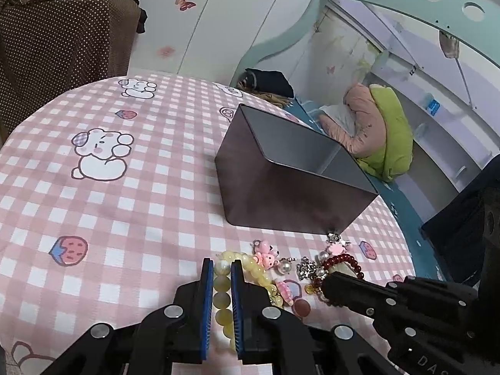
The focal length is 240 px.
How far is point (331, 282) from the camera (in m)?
0.138
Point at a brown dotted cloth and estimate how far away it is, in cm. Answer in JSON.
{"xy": [51, 42], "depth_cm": 43.8}
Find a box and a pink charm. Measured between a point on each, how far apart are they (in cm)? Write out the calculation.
Box: pixel (284, 175), depth: about 16.1 cm
Pink charm: pixel (264, 255), depth: about 17.7 cm
Gap across the image: about 6.0 cm
Depth gap = 17.7 - 16.1 = 1.6 cm
Straight-line distance = sqrt(gap across the image^2 + depth gap^2) = sqrt(6.0^2 + 1.6^2) = 6.2 cm
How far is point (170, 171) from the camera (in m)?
0.213
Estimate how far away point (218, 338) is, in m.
0.127
